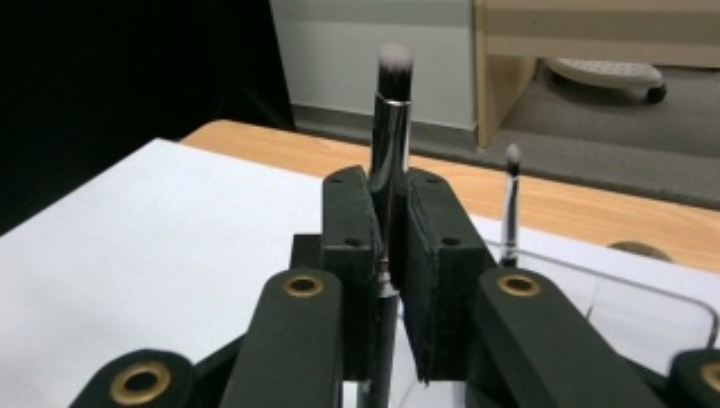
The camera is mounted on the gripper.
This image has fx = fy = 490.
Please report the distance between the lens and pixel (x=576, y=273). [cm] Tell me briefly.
About 23 centimeters from the camera.
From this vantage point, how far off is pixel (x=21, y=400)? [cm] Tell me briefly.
Roughly 33 centimeters.
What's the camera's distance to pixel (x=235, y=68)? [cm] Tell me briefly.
Somewhere near 154 centimeters.
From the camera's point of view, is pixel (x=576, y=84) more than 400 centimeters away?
no
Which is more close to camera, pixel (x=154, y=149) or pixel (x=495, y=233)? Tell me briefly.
Pixel (x=495, y=233), it seems.
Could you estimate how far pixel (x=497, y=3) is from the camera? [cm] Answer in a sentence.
It's roughly 134 centimeters from the lens.
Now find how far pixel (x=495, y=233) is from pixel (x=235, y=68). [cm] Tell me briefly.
Around 133 centimeters, point to point.
